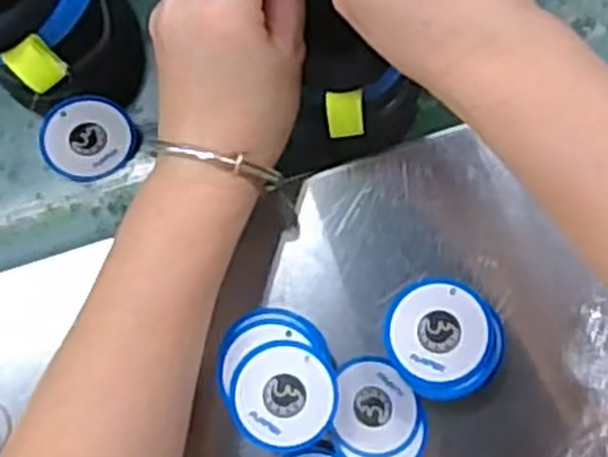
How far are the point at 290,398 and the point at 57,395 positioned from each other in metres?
0.103

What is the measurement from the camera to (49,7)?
411 mm

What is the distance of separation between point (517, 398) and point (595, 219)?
0.260m

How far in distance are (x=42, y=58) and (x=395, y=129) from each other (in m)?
0.184

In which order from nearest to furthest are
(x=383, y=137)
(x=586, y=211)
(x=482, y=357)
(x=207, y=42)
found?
(x=586, y=211)
(x=207, y=42)
(x=482, y=357)
(x=383, y=137)

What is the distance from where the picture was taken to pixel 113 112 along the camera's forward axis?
0.470 m

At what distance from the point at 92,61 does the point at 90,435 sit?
0.655 feet

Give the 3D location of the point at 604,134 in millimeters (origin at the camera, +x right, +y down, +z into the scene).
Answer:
(106, -33, 306)

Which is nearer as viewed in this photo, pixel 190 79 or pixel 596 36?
pixel 190 79

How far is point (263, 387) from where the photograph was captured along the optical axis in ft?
1.299

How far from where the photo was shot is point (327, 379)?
0.397 m

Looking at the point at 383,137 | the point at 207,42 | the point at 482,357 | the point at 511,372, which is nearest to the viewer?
the point at 207,42

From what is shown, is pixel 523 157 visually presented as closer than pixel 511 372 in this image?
Yes

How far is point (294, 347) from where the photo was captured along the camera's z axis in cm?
39.9

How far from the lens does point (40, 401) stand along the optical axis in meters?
0.359

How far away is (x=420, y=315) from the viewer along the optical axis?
0.403m

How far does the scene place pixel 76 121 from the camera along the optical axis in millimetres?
463

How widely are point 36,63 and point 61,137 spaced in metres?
0.067

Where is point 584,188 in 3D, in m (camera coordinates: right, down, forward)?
(0.101, -0.014, 0.311)

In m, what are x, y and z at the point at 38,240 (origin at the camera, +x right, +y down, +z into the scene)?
(-0.147, 0.007, 0.482)

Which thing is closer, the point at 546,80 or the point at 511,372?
the point at 546,80

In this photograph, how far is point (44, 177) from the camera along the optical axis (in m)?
0.486

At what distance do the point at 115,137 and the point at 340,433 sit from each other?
20.1 centimetres
